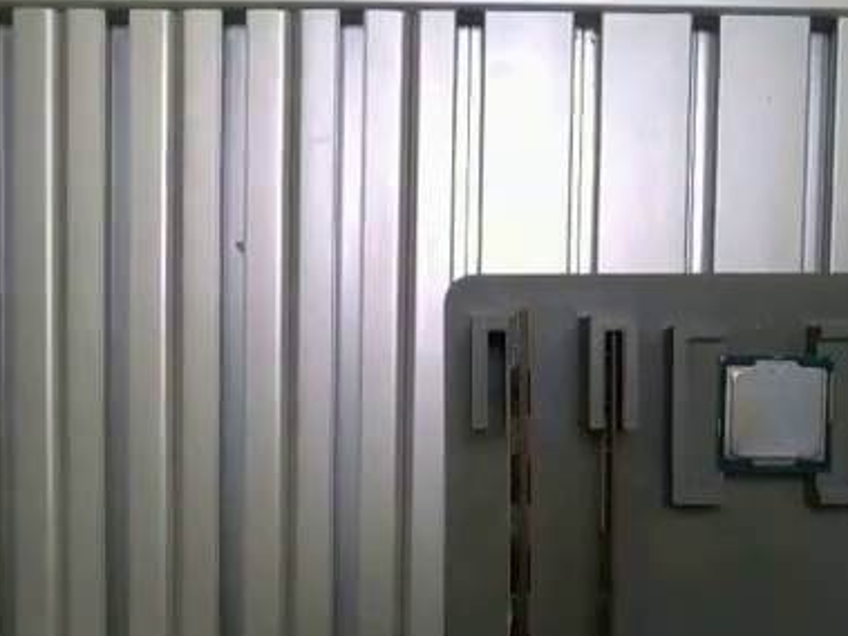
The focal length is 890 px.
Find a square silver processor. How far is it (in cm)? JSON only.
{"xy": [777, 399], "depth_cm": 27.9}
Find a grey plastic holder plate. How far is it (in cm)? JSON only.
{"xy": [768, 592], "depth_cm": 29.4}
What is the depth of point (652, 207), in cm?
29.5
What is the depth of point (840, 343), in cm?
28.1
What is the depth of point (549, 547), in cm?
29.5
